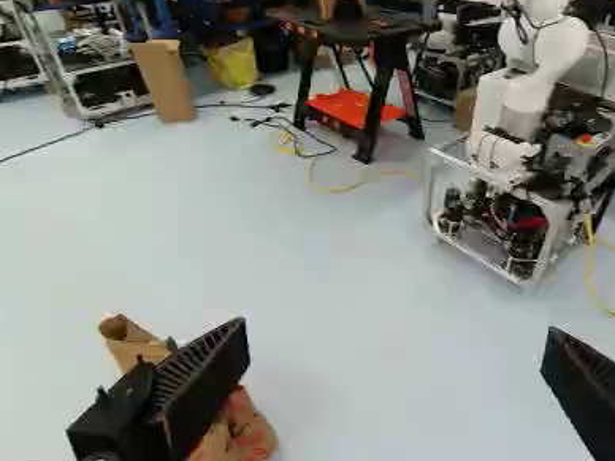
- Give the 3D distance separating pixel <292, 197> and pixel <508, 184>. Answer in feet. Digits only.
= 3.5
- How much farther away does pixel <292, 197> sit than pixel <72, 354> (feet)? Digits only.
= 1.8
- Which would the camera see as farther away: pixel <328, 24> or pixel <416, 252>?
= pixel <328, 24>
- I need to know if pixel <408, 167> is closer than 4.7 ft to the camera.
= Nope.
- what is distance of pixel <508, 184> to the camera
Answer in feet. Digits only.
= 3.3
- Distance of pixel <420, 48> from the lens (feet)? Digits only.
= 8.0
